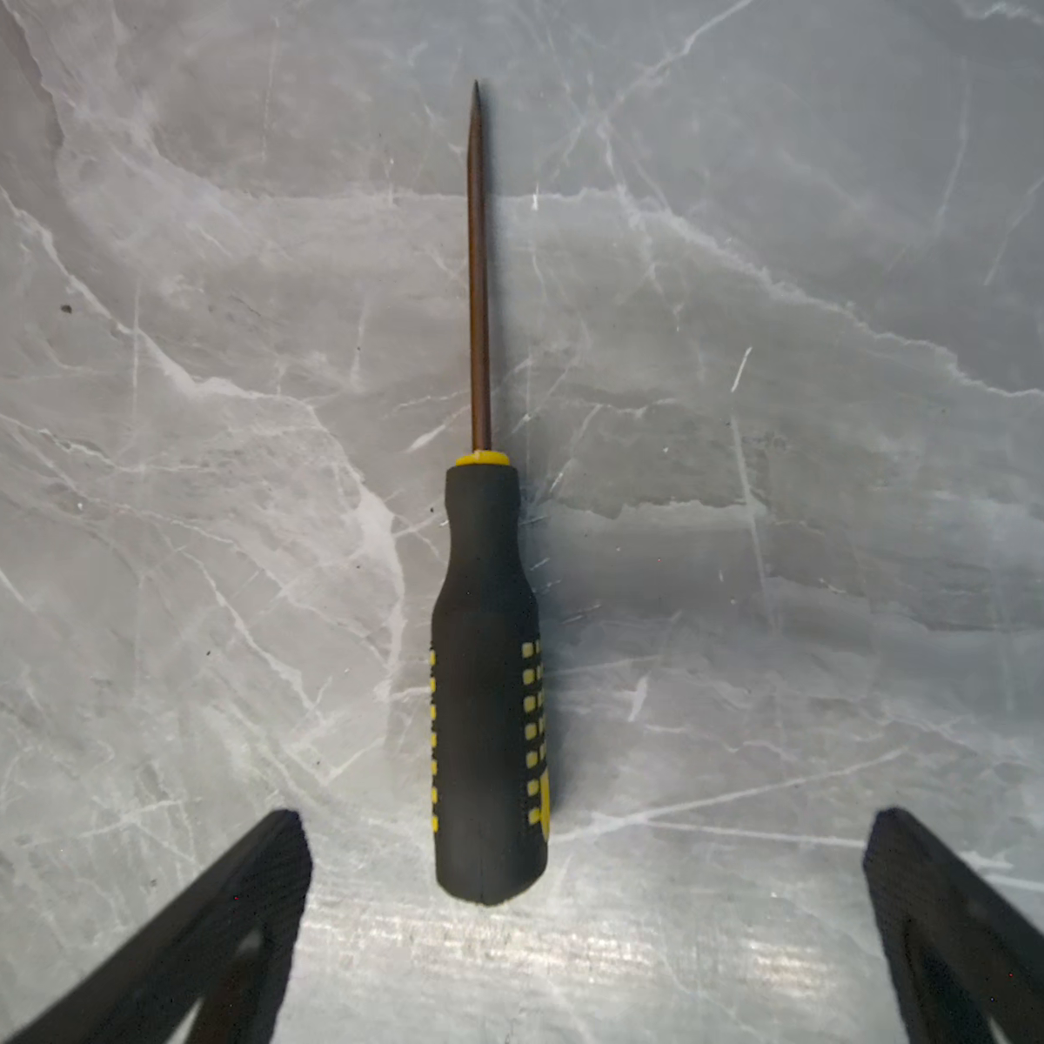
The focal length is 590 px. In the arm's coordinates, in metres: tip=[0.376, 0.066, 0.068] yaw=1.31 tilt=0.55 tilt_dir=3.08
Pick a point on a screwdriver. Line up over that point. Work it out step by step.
Screwdriver: at (491, 799)
Where the gripper would land: (620, 733)
Offset right in the image ≈ -0.026 m
Offset up in the image ≈ -0.006 m
Image right, in the arm's axes = (cos(yaw), sin(yaw)) = (cos(1.31), sin(1.31)) = (0.258, 0.966)
Image up, in the arm's axes = (-sin(yaw), cos(yaw)) = (-0.966, 0.258)
Move = offset right × image right + offset up × image up = -0.026 × (0.258, 0.966) + (-0.006) × (-0.966, 0.258) = (-0.001, -0.027) m
New position = tip + move = (0.376, 0.066) + (-0.001, -0.027) = (0.375, 0.039) m
Distance to move = √((-0.001)² + (-0.027)²) = 0.027 m
Lined up already (within 0.02 m)? 0.027 ≥ 0.02, so no
